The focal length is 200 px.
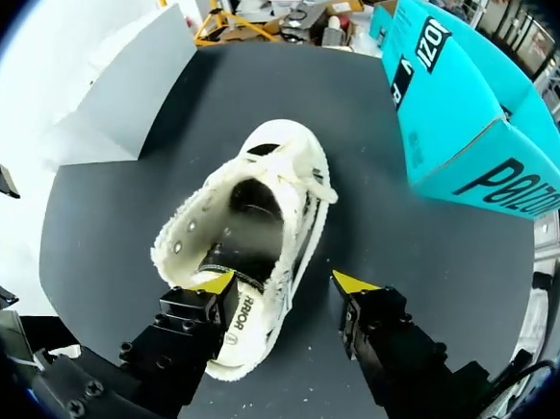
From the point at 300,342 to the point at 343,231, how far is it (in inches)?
4.99

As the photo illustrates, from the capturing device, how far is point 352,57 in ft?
0.907

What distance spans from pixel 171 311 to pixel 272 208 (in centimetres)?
10.0

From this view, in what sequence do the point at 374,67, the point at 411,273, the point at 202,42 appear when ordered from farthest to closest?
the point at 202,42 > the point at 374,67 > the point at 411,273

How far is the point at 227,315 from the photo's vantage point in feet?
0.282

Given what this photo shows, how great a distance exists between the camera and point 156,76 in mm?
239

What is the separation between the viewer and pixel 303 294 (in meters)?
0.190

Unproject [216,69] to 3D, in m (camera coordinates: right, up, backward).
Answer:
(-0.118, 0.251, -0.291)

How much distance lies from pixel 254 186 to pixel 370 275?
147 millimetres

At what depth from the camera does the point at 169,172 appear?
240 mm

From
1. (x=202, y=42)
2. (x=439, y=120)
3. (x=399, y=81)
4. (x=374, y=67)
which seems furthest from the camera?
(x=202, y=42)

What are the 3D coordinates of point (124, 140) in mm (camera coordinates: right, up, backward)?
(-225, 96, -218)

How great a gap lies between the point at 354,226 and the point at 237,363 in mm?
180

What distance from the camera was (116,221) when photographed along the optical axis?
23.0 centimetres

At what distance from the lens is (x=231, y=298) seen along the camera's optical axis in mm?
93

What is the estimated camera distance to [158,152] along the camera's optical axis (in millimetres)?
252

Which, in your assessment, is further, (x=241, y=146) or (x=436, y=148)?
(x=241, y=146)

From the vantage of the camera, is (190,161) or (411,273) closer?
(411,273)

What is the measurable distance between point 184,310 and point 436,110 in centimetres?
24.5

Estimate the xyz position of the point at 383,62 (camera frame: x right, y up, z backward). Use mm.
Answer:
(188, 267, -264)

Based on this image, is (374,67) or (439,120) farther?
(374,67)

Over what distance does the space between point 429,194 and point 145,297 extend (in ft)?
1.226

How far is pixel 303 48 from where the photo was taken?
29.0 centimetres
